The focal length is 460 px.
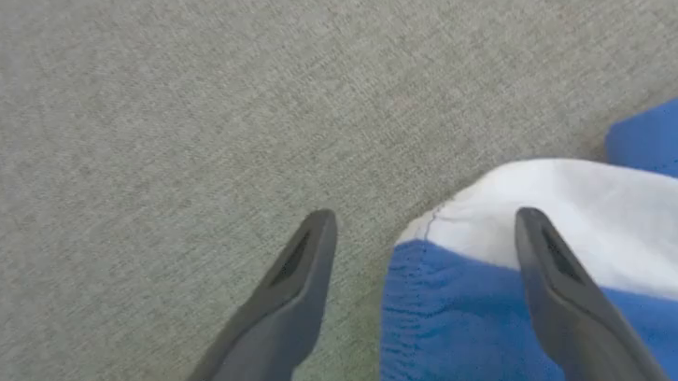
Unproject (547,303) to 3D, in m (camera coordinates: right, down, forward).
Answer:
(0.038, 0.020, 0.078)

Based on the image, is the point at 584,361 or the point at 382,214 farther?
the point at 382,214

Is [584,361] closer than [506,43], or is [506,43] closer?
[584,361]

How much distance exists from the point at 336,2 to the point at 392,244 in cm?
7.9

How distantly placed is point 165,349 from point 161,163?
2.19 inches

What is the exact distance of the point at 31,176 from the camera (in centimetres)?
15.7

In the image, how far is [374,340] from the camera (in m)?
0.129

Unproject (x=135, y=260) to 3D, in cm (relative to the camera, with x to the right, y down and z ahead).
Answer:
(-6.0, 2.1, 14.6)

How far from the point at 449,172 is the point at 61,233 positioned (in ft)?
0.397

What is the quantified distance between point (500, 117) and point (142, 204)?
112mm

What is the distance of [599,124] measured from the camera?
125 millimetres

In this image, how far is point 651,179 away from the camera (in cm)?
10.6

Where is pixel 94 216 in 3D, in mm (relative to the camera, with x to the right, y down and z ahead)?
(-74, 8, 151)

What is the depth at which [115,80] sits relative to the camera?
0.513ft

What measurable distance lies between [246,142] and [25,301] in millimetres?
83

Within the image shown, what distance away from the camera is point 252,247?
0.457ft

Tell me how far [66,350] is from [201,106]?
84 mm

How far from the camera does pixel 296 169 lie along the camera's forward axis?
0.460 ft

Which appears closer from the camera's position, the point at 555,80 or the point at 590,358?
the point at 590,358

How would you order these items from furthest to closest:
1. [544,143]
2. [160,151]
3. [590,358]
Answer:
1. [160,151]
2. [544,143]
3. [590,358]

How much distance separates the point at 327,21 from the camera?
0.477 ft

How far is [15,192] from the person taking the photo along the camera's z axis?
15.7cm

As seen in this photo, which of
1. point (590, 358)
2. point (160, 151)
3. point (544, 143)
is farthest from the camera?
point (160, 151)
